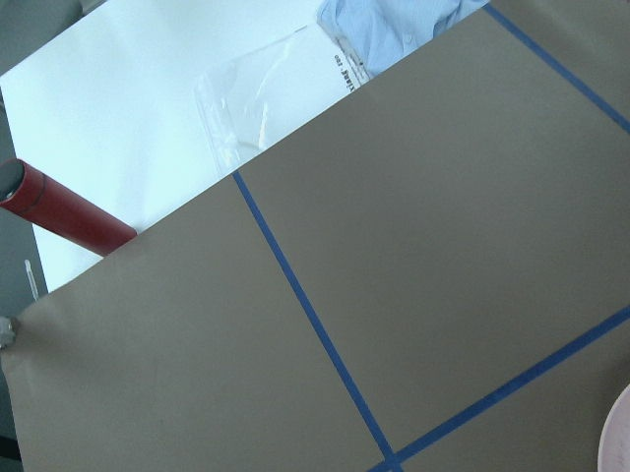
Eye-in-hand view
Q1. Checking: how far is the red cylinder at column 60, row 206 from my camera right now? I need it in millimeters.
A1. 561 mm

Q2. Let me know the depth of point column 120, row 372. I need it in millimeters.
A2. 554 mm

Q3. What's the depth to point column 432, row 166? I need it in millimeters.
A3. 539 mm

